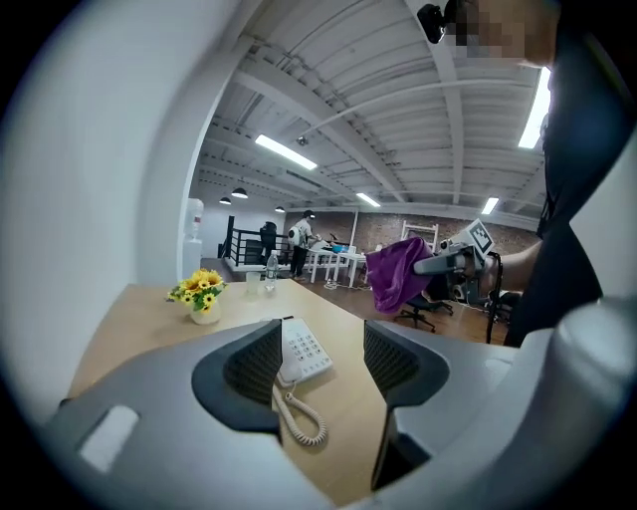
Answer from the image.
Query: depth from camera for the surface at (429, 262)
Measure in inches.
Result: Around 8.2 in.
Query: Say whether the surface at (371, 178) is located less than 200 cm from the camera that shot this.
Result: no
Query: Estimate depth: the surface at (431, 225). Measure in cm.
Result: Estimated at 396.5 cm.
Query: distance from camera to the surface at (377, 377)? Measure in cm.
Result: Approximately 6.8 cm.
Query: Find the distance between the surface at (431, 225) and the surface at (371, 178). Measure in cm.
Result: It comes to 232.9 cm.
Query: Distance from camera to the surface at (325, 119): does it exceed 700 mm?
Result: yes
